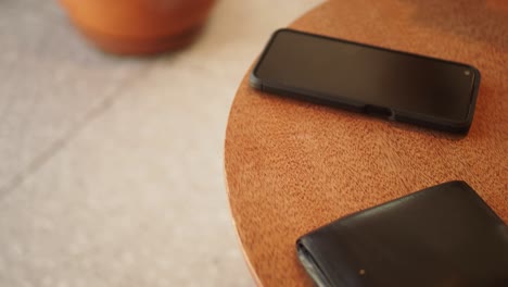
> Depth of the black smartphone from the viewer?
The black smartphone sits about 20.8 inches away.
> How far is pixel [507, 119] from where the picture was taken?
Approximately 20.6 inches.
> i need the depth for pixel [433, 90]
Roughly 20.5 inches.
> How far is pixel [355, 91] from where the picture was taken?
About 20.6 inches from the camera.
> Between the black smartphone at [369, 79] and pixel [433, 90], what's the distance?
I get 1.7 inches.
> Estimate, in the real 3D scene, the distance from pixel [433, 167] to pixel [355, 91].
3.0 inches
> Looking at this photo, what's the depth of pixel [433, 167]?
Roughly 19.4 inches from the viewpoint.
